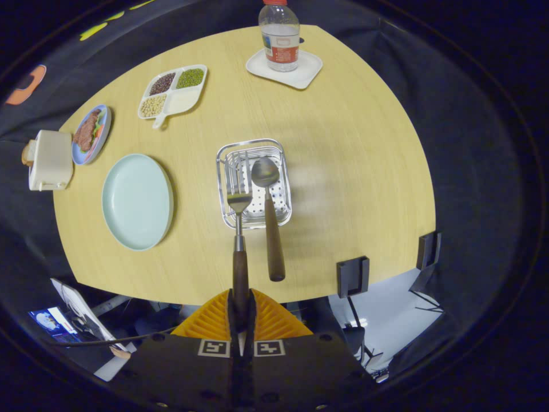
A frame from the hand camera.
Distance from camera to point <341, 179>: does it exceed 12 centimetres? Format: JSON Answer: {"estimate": true}
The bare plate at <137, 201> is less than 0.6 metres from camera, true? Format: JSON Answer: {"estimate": true}
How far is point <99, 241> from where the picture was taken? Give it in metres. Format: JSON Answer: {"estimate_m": 0.301}
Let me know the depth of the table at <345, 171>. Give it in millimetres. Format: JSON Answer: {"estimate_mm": 278}
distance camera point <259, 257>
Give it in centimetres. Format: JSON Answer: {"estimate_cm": 28.7}
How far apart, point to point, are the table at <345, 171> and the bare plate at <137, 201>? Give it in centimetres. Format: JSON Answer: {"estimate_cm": 38.6}
